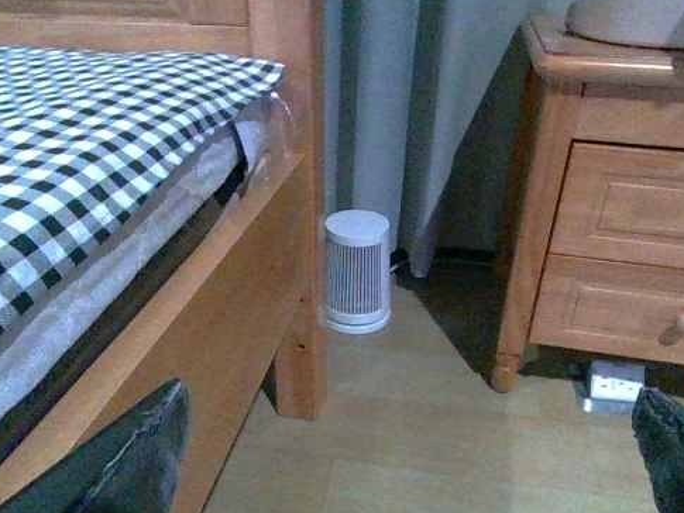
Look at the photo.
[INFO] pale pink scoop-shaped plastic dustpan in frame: No.
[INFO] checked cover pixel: (51, 152)
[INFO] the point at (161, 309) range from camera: 34.9 cm.
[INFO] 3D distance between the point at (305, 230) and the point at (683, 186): 44.3 cm.
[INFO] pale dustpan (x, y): Not in view.
